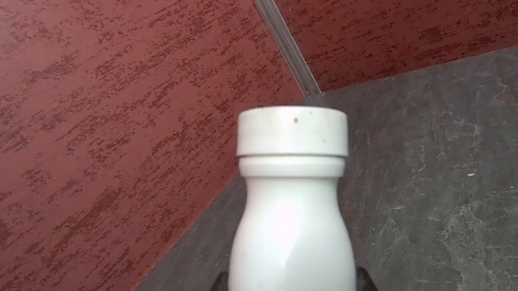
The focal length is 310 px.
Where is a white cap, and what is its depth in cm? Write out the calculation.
Pixel: (280, 129)
Edges: (238, 131), (347, 131)
Span in pixels = 347 - 238 = 109 px
Actual span ≈ 3.0 cm
Distance = focal length · actual span / span in pixels = 310 · 3.0 / 109 = 8.5 cm
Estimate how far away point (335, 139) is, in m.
0.081
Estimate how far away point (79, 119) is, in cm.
47.8
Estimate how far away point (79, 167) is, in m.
0.471
